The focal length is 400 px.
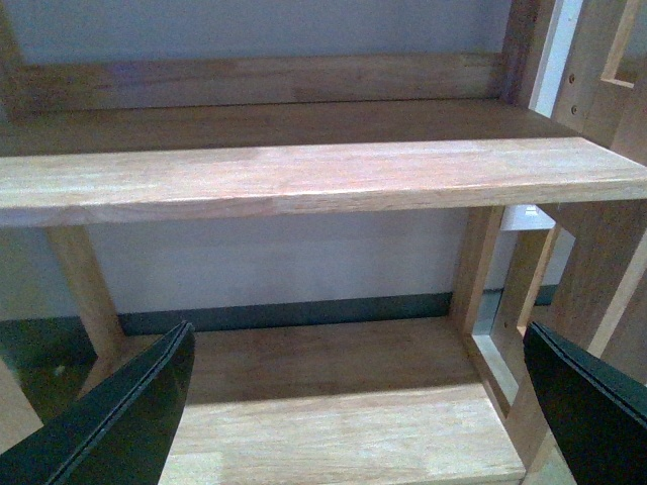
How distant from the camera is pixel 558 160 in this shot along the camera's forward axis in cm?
32.8

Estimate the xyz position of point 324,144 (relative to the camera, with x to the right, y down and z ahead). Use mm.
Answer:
(0, -95, 372)

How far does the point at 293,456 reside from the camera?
1.747ft

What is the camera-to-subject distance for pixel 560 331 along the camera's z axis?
41.7 centimetres

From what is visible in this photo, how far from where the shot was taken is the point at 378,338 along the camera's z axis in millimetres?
708

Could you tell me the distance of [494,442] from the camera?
1.783 ft

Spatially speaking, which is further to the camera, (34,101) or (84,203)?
(34,101)

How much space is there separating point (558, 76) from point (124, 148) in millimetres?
534

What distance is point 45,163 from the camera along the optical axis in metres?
0.347

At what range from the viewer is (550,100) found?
0.547 meters

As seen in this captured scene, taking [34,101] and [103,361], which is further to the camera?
[103,361]

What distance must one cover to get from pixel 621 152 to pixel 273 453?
51.9 centimetres

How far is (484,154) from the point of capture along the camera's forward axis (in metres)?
0.345

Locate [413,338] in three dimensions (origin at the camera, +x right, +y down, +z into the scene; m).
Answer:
(0.158, 0.161, 0.707)

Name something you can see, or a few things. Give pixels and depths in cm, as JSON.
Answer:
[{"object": "low shelf board", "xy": [345, 425], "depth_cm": 56.9}]

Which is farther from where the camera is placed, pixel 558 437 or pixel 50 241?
pixel 50 241

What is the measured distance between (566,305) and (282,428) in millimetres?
399

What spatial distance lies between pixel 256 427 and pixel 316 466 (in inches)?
4.16
